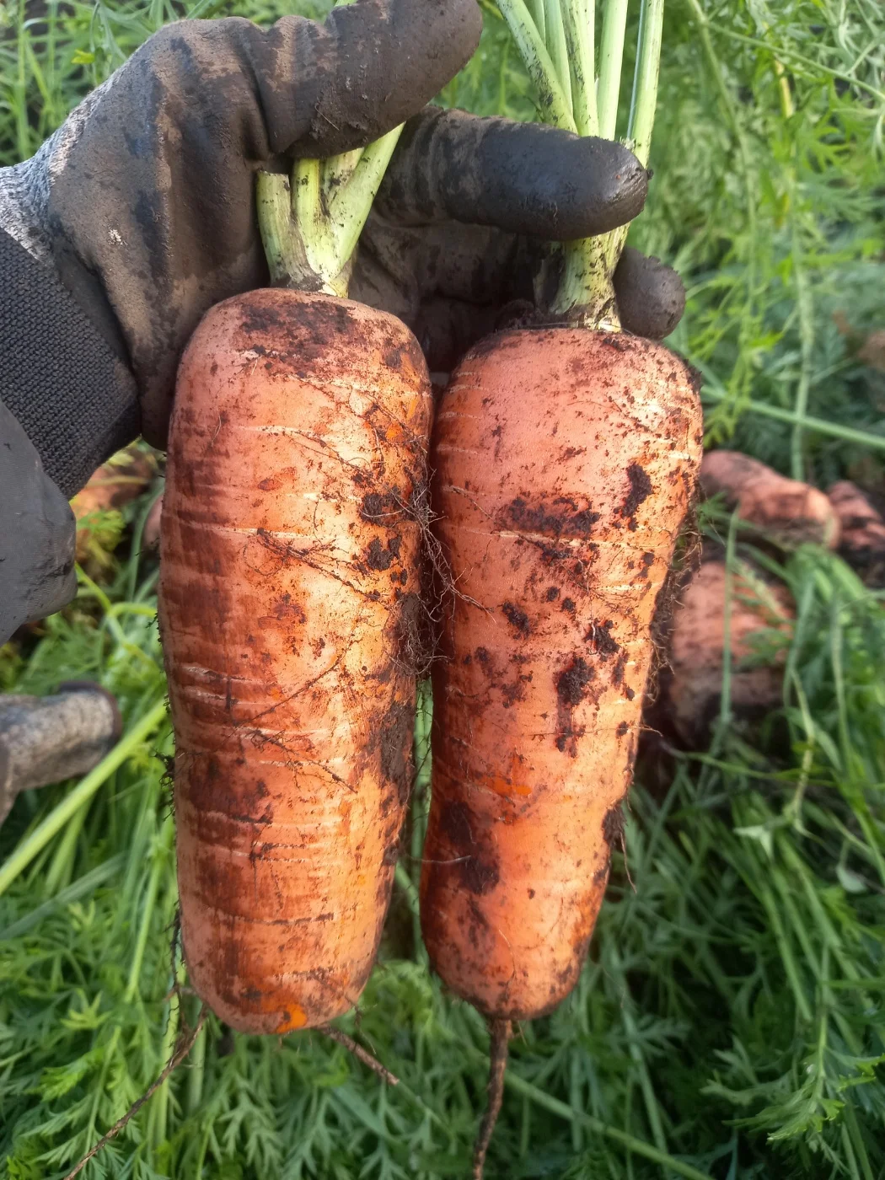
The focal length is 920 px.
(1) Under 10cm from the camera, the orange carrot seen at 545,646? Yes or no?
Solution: no
